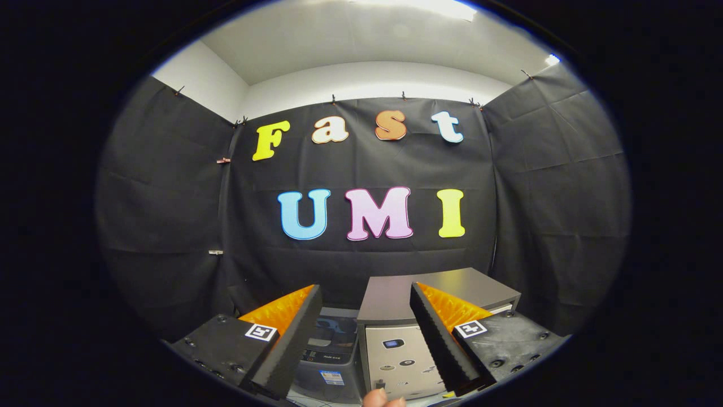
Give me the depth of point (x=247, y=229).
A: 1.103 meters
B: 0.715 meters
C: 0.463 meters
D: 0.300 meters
C: 0.463 meters
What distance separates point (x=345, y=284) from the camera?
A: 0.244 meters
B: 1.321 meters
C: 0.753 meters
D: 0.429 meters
D: 0.429 meters
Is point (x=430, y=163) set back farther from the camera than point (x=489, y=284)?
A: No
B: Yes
B: Yes
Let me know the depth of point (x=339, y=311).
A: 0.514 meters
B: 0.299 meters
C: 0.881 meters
B: 0.299 meters
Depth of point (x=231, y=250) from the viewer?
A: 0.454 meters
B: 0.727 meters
A: 0.454 meters
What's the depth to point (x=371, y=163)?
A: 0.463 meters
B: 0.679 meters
A: 0.463 meters
